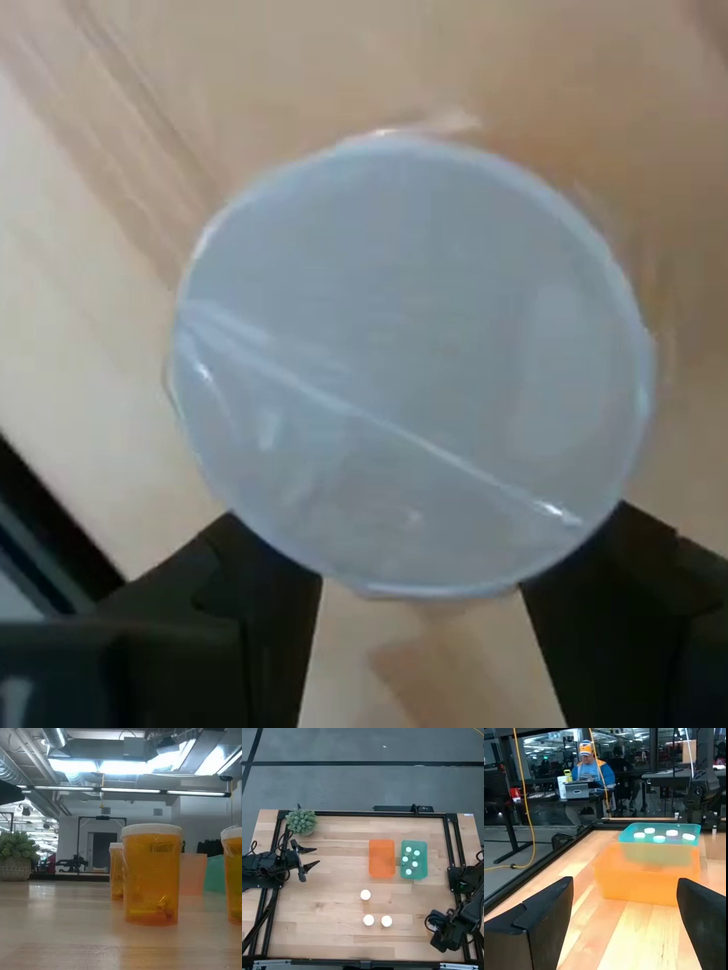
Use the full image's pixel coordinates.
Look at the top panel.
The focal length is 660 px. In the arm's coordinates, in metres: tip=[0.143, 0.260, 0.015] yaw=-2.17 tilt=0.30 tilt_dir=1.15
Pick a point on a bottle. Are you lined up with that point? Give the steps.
Bottle: at (409, 365)
Spot straight below the gripper: (442, 442)
Gap right in the picture ≈ 0.005 m (measured in the arm's xy plane; from this camera angle, the point appears left of the landing spot)
Gap up in the picture ≈ 0.037 m
Picture right, in the arm's axes = (cos(yaw), sin(yaw)) = (cos(-2.17), sin(-2.17)) = (-0.564, -0.826)
Picture up, in the arm's axes = (-sin(yaw), cos(yaw)) = (0.826, -0.564)
Move = gap right · picture right + gap up · picture up = 0.005 · (-0.564, -0.826) + 0.037 · (0.826, -0.564) = (0.028, -0.025) m
New position = tip + move = (0.143, 0.260) + (0.028, -0.025) = (0.171, 0.235) m
Distance to move = √(0.028² + (-0.025)²) = 0.038 m
Lined up (within 0.02 m)? 0.038 ≥ 0.02, so no
